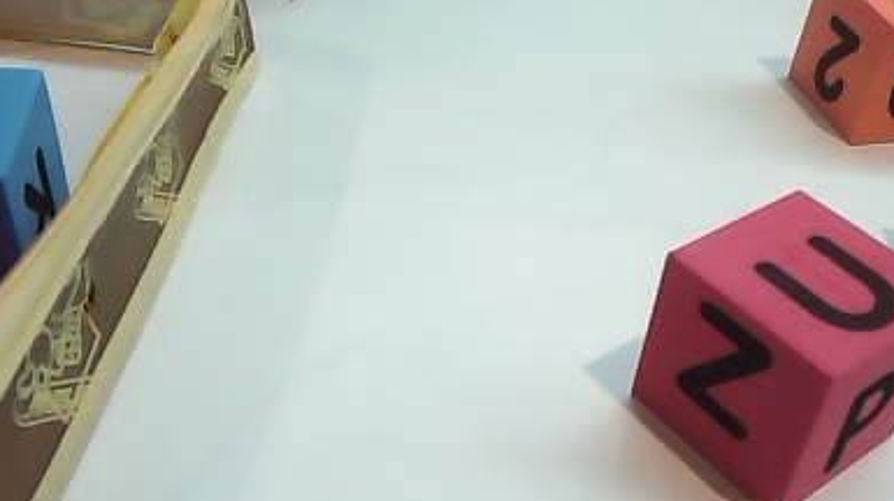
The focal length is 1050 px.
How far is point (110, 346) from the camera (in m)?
0.265
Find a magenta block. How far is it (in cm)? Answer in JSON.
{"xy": [799, 346], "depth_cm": 23.0}
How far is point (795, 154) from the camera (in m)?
0.385
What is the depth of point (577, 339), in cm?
29.4
